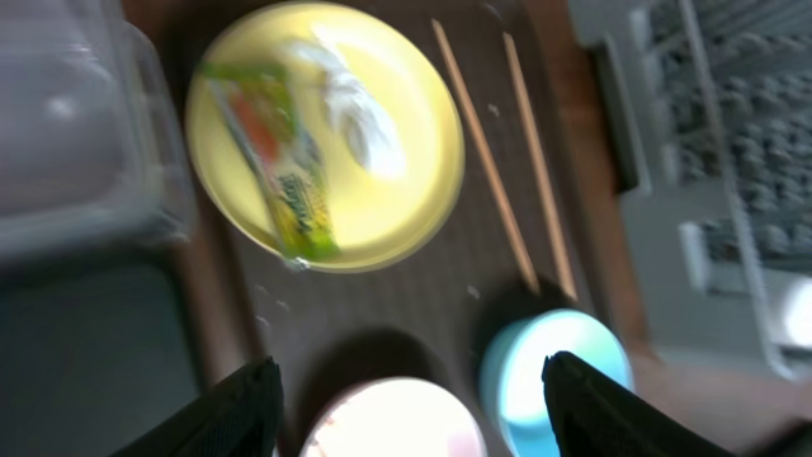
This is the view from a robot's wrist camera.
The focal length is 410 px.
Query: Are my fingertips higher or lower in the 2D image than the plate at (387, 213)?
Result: lower
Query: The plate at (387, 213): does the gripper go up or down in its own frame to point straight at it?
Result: down
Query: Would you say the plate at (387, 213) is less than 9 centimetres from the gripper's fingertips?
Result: no
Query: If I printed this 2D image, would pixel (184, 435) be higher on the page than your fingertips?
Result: no
